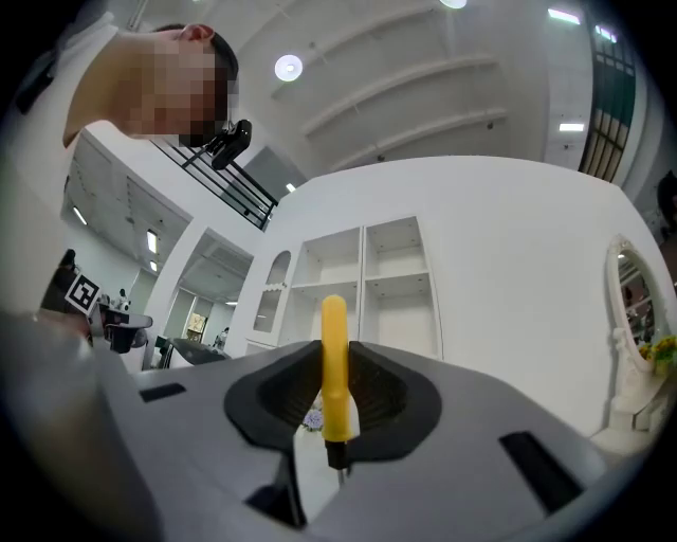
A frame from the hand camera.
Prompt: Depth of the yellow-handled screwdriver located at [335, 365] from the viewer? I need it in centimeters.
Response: 10.0 centimeters

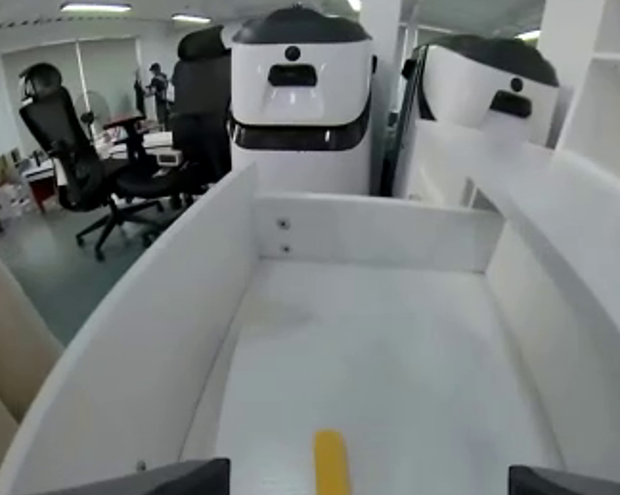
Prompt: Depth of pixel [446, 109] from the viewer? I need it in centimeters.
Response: 96.7 centimeters

